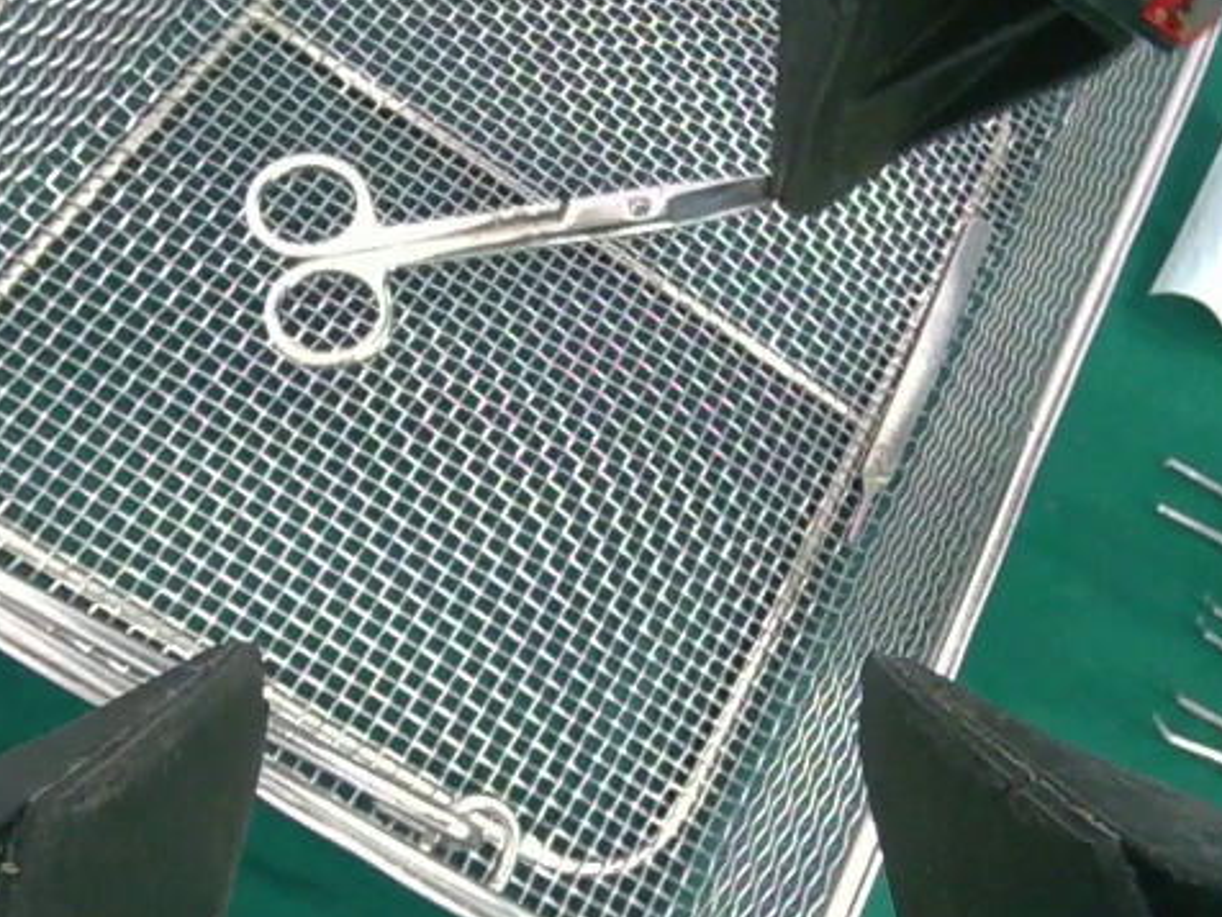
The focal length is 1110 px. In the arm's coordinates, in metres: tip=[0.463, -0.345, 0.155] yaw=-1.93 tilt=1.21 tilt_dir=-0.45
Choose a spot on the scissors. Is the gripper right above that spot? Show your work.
Scissors: at (363, 240)
Where the gripper would land: (432, 778)
Offset right in the image ≈ -0.025 m
Offset up in the image ≈ 0.139 m
Image right, in the arm's axes = (cos(yaw), sin(yaw)) = (cos(-1.93), sin(-1.93)) = (-0.352, -0.936)
Image up, in the arm's axes = (-sin(yaw), cos(yaw)) = (0.936, -0.352)
Move = offset right * image right + offset up * image up = -0.025 * (-0.352, -0.936) + 0.139 * (0.936, -0.352) = (0.139, -0.026) m
Target = tip + move = (0.463, -0.345) + (0.139, -0.026) = (0.602, -0.371) m
Distance to move = sqrt(0.139^2 + (-0.026)^2) = 0.141 m
Lined up (within 0.02 m)? 0.141 >= 0.02, so no
